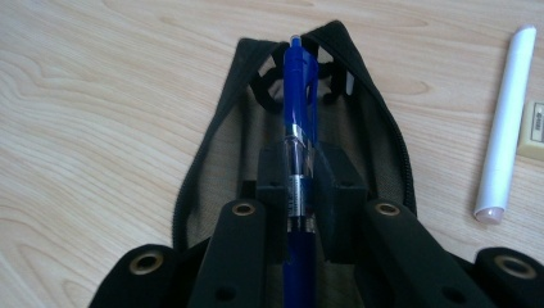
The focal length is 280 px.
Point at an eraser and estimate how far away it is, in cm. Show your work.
Position in the image: (531, 130)
Endpoints: (530, 102), (530, 157)
Apparent size = 157 − 102 = 55 px
Physical size ≈ 3.3 cm
Depth = focal length × physical size ÷ apparent size = 280 × 3.3 ÷ 55 = 16.8 cm
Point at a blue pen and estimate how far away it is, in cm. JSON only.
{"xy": [300, 62], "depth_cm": 13.9}
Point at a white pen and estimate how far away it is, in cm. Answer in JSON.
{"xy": [493, 193], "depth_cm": 14.6}
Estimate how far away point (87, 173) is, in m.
0.210
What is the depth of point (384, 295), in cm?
6.2
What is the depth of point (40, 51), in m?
0.291
